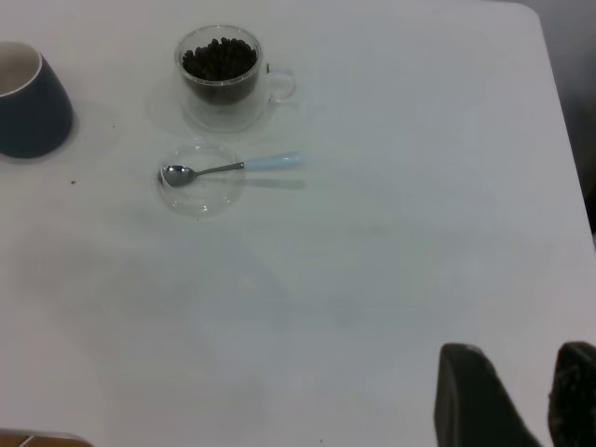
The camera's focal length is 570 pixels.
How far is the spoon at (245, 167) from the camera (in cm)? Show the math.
Physical size ≈ 14.4 cm
Endpoints: (162, 177), (301, 162)
Size in pixels = √((301 − 162)² + (177 − 162)²) = 140 px
Distance from the camera = focal length × physical size ÷ size in pixels = 570 × 14.4 ÷ 140 = 58.6 cm
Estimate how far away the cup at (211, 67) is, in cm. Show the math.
Physical size ≈ 11.2 cm
Endpoints: (183, 38), (259, 116)
Size in pixels = √((259 − 183)² + (116 − 38)²) = 109 px
Distance from the camera = focal length × physical size ÷ size in pixels = 570 × 11.2 ÷ 109 = 58.6 cm
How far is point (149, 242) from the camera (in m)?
0.54
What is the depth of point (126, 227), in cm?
55.1
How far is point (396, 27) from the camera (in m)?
0.71
